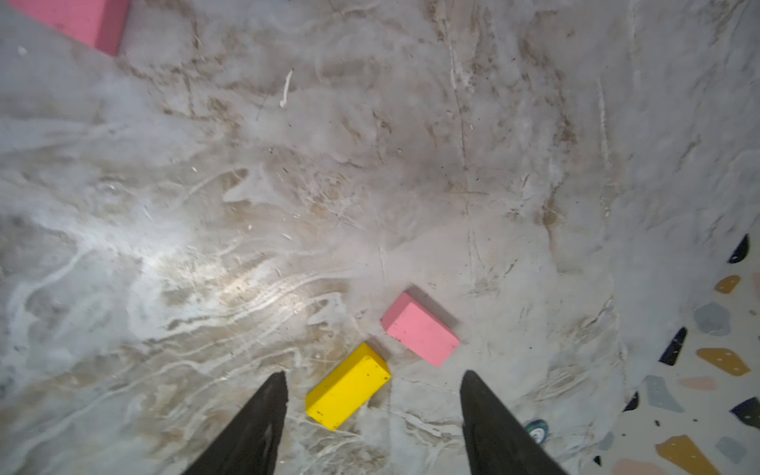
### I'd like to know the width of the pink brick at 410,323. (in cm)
3.0 centimetres

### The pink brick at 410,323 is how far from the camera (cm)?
19.5 centimetres

